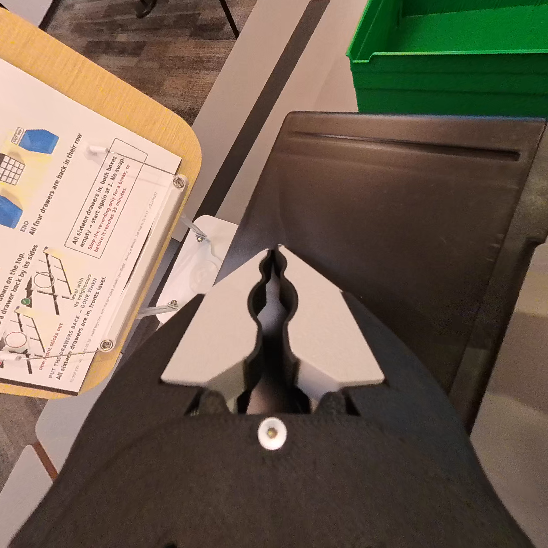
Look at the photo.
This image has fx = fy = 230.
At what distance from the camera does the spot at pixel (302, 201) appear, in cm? Roughly 15 cm.
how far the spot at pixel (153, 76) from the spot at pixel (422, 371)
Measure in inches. Roughly 101 in.
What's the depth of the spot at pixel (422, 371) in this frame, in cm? Roughly 7 cm.
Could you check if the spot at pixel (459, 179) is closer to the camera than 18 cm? Yes.
